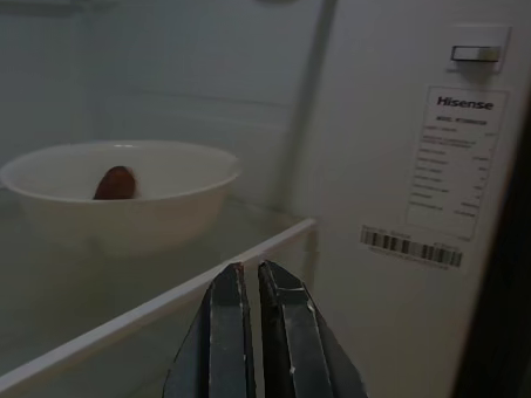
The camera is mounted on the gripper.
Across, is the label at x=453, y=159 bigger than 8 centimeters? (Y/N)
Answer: N
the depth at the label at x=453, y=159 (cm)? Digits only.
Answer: 28.0
